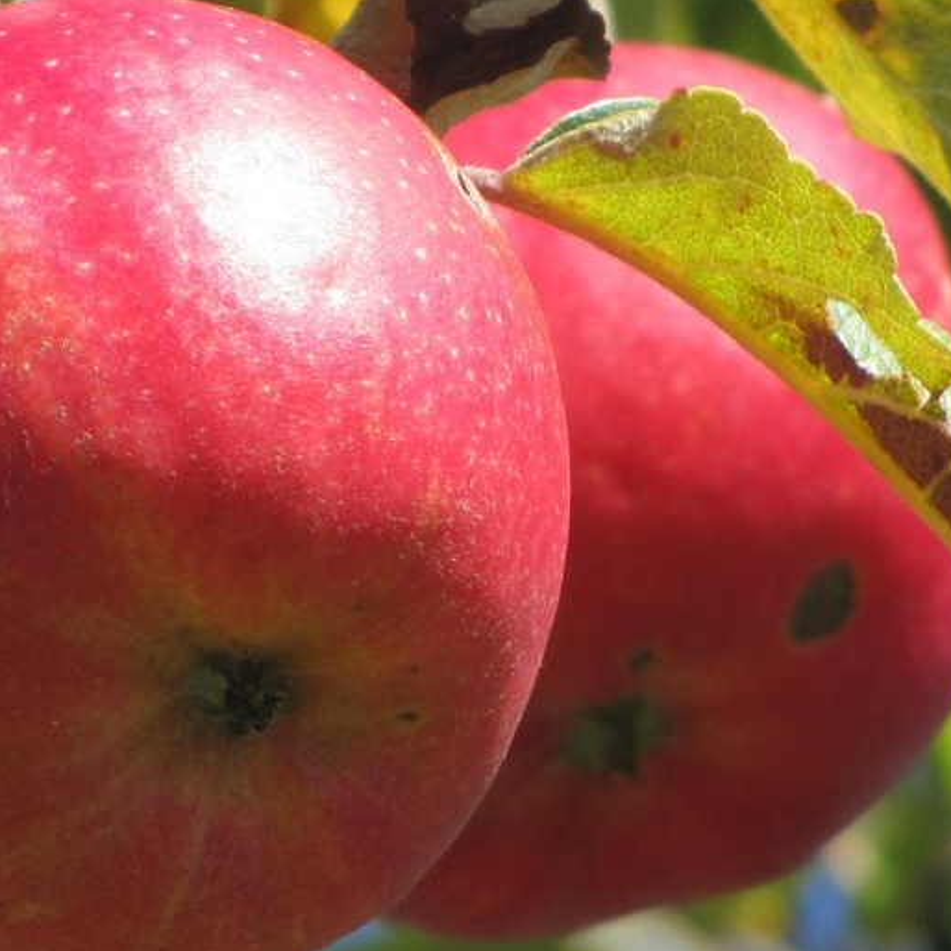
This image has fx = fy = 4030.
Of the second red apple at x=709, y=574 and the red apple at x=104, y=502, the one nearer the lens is the red apple.
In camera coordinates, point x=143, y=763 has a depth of 27 cm.
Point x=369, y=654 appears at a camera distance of 27 cm.
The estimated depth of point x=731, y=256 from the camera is 30 cm.
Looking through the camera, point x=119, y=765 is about 27 cm away.
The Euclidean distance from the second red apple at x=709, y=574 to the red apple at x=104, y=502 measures 9 cm.
